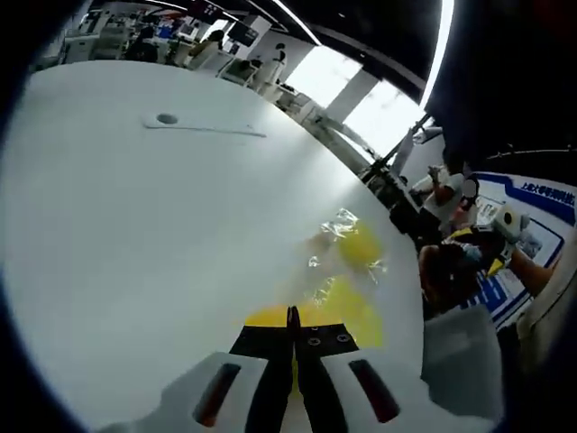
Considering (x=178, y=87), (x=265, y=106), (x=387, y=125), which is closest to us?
(x=178, y=87)

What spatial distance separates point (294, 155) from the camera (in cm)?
46.2

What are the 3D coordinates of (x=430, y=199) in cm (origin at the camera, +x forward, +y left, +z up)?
(147.0, -131.5, 16.1)

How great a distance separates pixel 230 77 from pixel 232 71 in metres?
0.10

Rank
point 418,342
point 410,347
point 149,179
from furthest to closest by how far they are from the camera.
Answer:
point 418,342
point 410,347
point 149,179

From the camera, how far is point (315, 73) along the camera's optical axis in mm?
4170

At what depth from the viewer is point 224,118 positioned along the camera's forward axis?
0.37 meters

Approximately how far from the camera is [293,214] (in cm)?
27.6

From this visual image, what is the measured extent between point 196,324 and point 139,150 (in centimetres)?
20.3

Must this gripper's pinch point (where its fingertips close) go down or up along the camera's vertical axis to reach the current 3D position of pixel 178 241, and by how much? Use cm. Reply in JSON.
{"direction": "up", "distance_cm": 3.0}

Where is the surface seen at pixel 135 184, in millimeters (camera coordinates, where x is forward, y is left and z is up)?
(138, 153, 32)

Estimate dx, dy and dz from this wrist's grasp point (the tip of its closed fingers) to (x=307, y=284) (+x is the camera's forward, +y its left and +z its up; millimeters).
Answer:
(72, -19, -22)

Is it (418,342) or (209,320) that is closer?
(209,320)

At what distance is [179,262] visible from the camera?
127 mm

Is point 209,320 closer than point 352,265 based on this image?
Yes

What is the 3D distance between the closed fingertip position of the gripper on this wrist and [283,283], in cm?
5.7

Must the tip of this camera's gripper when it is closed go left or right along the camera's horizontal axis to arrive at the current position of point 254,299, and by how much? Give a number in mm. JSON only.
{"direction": "left", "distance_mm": 29}

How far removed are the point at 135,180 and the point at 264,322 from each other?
17.7cm

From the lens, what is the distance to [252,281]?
0.16 m

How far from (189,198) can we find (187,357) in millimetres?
148

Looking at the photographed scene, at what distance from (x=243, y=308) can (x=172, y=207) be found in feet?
0.37

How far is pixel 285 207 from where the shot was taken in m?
0.27

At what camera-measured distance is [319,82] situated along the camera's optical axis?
421.5cm

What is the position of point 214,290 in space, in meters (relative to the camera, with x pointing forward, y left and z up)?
(0.131, 0.061, -0.057)

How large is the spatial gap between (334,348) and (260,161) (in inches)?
12.28

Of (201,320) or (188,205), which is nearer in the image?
(201,320)

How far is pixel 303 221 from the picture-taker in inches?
10.96
